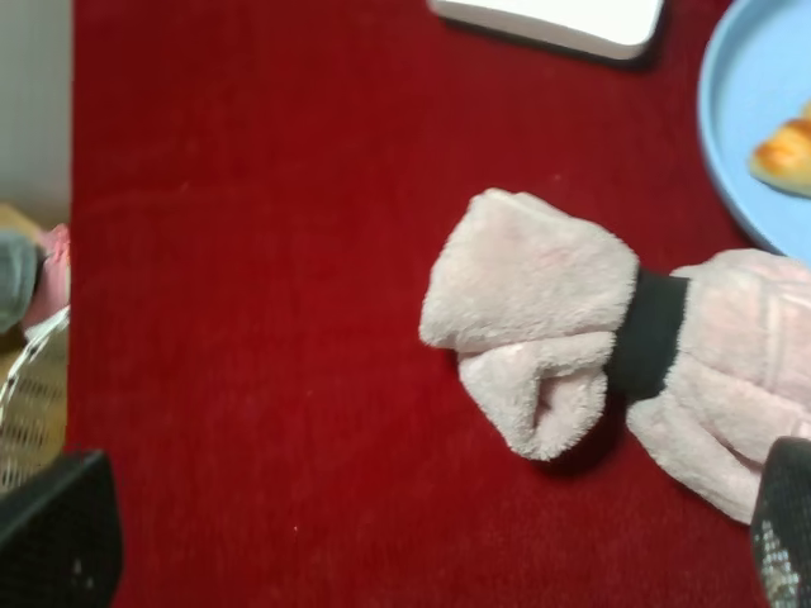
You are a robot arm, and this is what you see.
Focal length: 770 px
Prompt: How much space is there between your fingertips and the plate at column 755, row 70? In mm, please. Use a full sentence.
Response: The plate at column 755, row 70 sits 432 millimetres from the gripper's fingertips.

